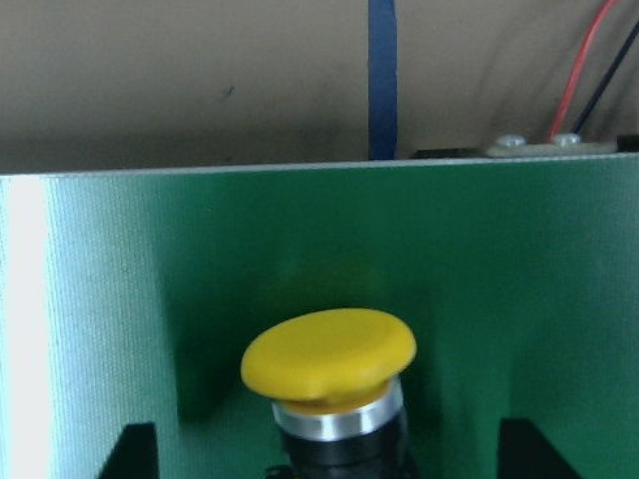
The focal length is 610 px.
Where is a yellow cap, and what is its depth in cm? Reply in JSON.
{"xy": [331, 361], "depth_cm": 13.3}
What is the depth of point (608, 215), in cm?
15.5
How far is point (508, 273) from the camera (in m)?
0.16
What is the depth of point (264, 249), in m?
0.16
